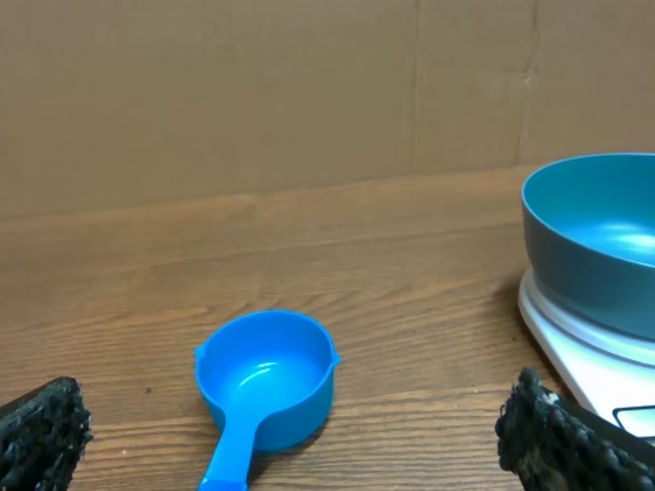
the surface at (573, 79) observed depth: 58.1 centimeters
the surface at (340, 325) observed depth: 36.5 centimeters
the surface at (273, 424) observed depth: 24.0 centimeters
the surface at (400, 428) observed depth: 27.9 centimeters
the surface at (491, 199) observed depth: 53.7 centimeters
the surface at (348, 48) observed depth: 53.7 centimeters
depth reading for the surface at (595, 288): 26.5 centimeters
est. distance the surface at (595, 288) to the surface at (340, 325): 18.1 centimeters
